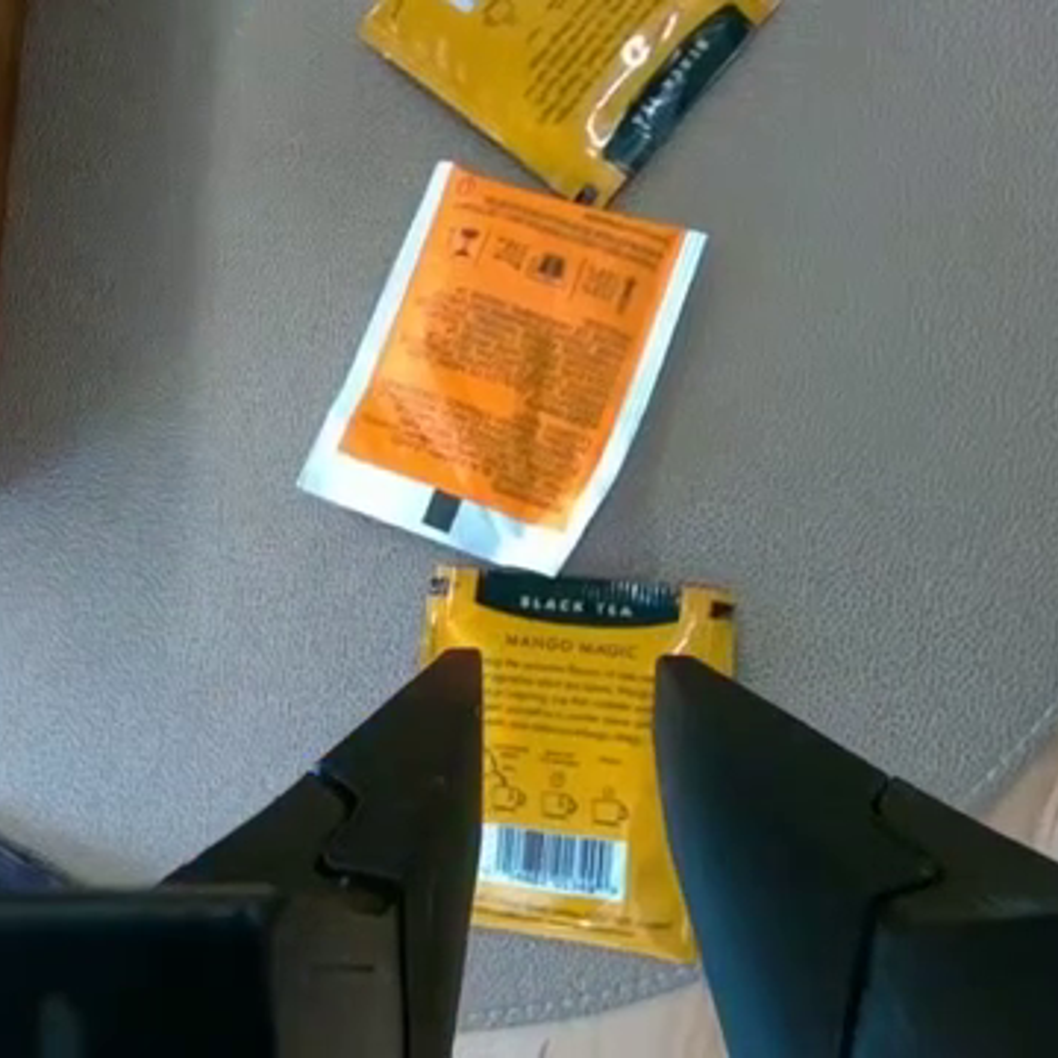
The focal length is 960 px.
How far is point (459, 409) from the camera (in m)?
0.213
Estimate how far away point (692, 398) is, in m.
0.211
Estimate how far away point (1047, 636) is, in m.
0.194
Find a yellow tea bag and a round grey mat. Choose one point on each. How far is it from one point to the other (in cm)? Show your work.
Yellow tea bag: at (571, 771), depth ≈ 20.2 cm
Round grey mat: at (962, 474), depth ≈ 20.0 cm
Difference across the image ≈ 10.4 cm
Depth difference = 20.2 − 20.0 = 0.2 cm
Distance = √(difference across the image² + depth difference²) = √(10.4² + 0.2²) = 10.4 cm
